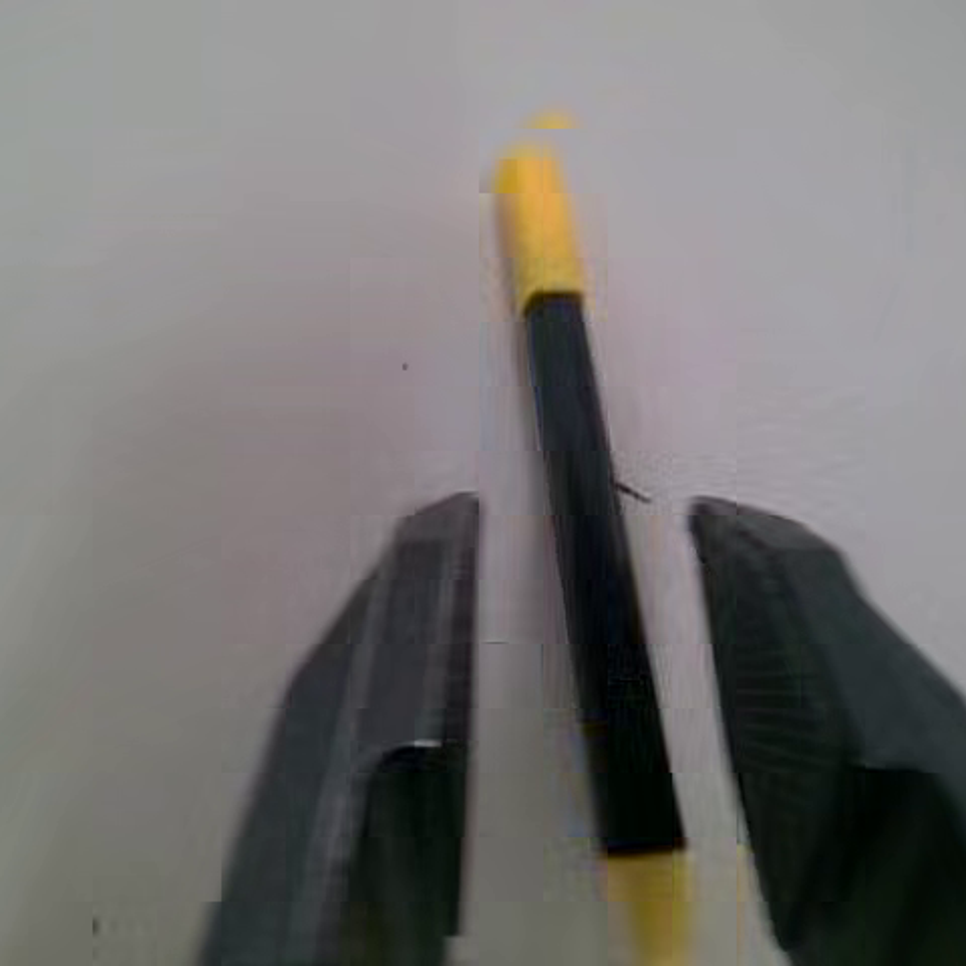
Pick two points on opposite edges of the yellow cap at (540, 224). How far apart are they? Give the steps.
Real size ≈ 1.3 cm
Edges: (499, 232), (575, 219)
Size in the image = √((575 - 499)² + (232 - 219)²) = 77 px
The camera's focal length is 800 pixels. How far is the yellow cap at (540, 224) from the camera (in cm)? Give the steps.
Depth = focal length × real size / size in the image = 800 × 1.3 / 77 = 13.5 cm
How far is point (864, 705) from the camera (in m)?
0.062
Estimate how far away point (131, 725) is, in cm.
10.7
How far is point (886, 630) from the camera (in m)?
0.068
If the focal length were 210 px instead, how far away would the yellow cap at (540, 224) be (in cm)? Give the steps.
Depth = focal length × real size / size in the image = 210 × 1.3 / 77 = 3.5 cm
